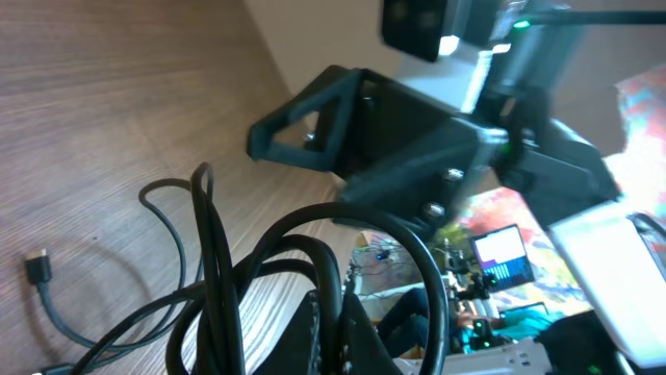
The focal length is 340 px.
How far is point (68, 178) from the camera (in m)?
0.33
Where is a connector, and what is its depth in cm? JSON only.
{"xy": [37, 265], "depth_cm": 28.1}
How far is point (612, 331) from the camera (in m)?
0.30
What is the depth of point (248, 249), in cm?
52.7
